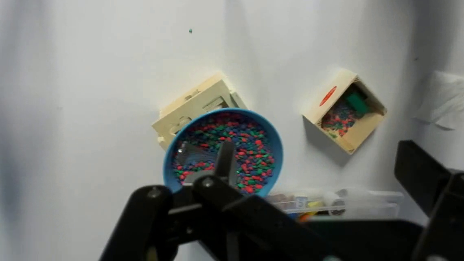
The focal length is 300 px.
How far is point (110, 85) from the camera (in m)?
0.530
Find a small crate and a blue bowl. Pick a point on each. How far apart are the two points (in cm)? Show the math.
Small crate: at (346, 85), depth ≈ 60.6 cm
Blue bowl: at (259, 119), depth ≈ 43.5 cm
Gap in the image plane ≈ 18.8 cm
Depth gap = 60.6 − 43.5 = 17.1 cm
Total distance = √(gap in the image plane² + depth gap²) = √(18.8² + 17.1²) = 25.4 cm
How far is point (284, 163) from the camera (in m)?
0.699
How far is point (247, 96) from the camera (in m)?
0.611
